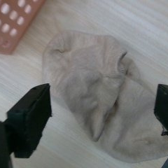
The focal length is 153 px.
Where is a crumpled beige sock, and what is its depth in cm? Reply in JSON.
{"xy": [106, 94], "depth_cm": 17.8}
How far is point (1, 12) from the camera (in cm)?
12.8
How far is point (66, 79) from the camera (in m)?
0.17
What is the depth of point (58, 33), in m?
0.18
